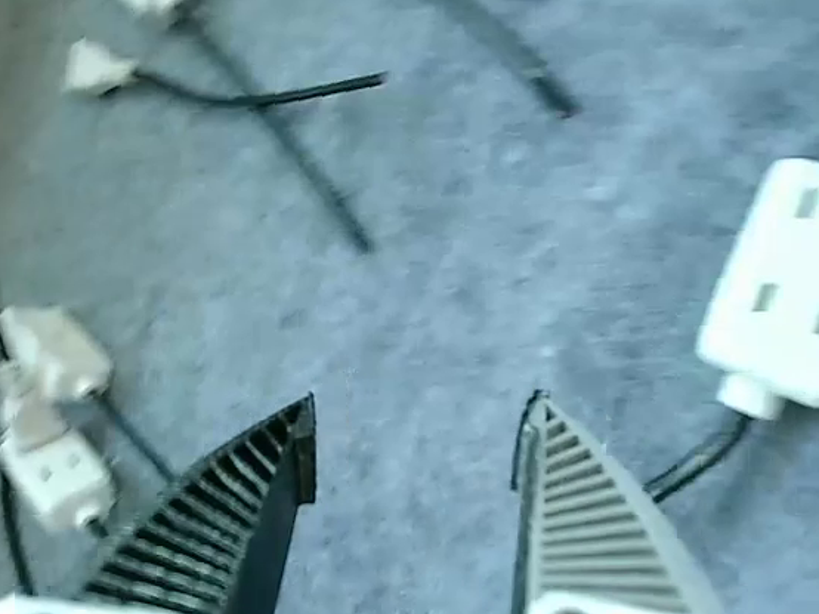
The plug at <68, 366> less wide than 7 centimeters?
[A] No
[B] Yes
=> B
